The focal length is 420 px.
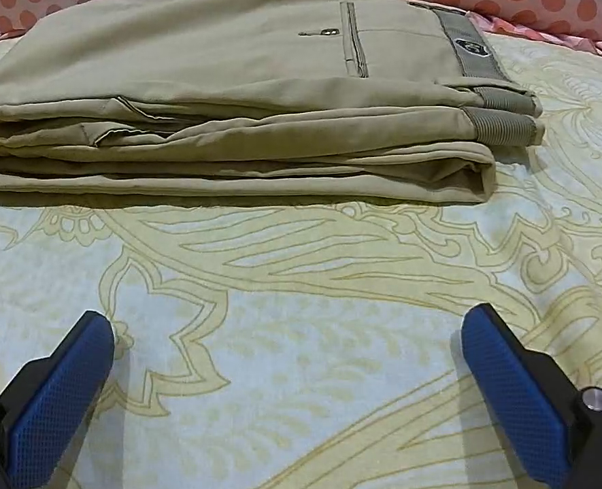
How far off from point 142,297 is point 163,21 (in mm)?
219

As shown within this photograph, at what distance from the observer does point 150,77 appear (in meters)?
0.18

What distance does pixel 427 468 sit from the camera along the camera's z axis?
0.281 ft

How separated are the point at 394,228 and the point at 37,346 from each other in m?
0.12

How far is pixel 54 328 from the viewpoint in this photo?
0.363 feet

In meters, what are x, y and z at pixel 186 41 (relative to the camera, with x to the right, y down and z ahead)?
(-0.072, -0.126, 0.232)

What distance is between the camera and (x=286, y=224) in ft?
0.46

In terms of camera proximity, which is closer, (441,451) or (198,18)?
(441,451)

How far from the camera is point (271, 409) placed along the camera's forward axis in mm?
98

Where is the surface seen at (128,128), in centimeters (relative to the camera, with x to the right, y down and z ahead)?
(-6.7, -4.4, 14.7)

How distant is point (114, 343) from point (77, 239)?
0.05m

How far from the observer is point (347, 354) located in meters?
0.11

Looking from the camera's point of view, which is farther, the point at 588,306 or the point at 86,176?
the point at 86,176

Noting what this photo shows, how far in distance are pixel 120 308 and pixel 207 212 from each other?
4.8 centimetres

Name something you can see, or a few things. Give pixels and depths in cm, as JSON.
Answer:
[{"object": "pants", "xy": [222, 92], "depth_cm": 14.9}]

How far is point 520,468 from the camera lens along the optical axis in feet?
0.27

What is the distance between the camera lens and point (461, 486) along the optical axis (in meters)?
0.08

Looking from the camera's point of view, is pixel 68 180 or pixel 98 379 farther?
pixel 68 180
